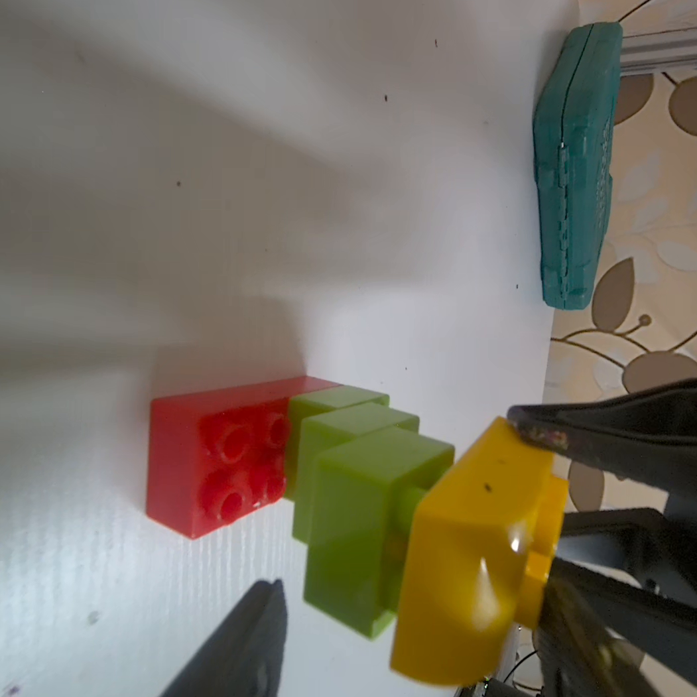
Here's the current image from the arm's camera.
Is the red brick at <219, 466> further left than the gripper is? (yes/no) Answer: Yes.
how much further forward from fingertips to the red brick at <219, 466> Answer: Estimated 32 mm.
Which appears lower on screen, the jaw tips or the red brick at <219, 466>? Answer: In the 2D image, the jaw tips appear lower than the red brick at <219, 466>.
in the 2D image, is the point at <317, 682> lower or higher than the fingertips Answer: In the 2D image, the point at <317, 682> appears lower than the fingertips.
